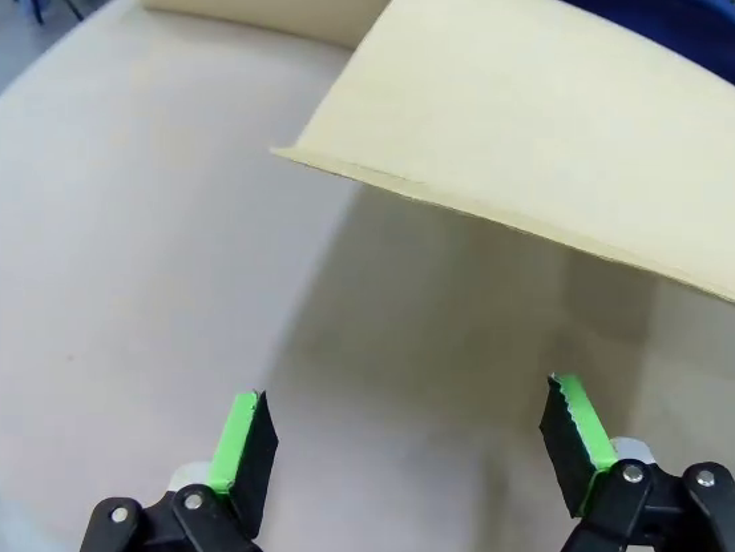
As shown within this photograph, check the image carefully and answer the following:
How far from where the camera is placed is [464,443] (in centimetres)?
19.6

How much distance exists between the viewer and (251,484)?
0.112 meters

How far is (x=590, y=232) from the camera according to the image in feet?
0.392

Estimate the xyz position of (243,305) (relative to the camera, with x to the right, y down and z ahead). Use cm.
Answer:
(-5.8, 1.4, 22.1)

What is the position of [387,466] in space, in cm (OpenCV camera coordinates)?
(0.8, 7.9, 19.0)

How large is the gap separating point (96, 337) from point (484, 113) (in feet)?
0.650

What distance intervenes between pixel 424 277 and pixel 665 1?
9.87 inches

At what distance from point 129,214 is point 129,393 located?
0.100 metres

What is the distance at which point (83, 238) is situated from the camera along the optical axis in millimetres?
233

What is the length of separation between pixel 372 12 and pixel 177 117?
0.141 meters

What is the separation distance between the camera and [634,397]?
208mm

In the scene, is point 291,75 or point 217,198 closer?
point 217,198

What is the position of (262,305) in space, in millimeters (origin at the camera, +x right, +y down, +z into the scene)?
(-49, 14, 222)

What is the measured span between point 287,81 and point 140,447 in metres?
0.233

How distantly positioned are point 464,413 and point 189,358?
0.125m

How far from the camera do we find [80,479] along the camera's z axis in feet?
0.575

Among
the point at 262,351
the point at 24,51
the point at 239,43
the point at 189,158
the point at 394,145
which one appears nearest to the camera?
the point at 394,145

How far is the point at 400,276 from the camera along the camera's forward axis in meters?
0.232

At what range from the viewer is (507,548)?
6.88 inches

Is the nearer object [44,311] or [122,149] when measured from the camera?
[44,311]

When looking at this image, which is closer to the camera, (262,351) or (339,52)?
(262,351)

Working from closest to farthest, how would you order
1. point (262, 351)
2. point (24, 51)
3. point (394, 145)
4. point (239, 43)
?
point (394, 145)
point (262, 351)
point (239, 43)
point (24, 51)

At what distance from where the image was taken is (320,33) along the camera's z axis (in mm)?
308
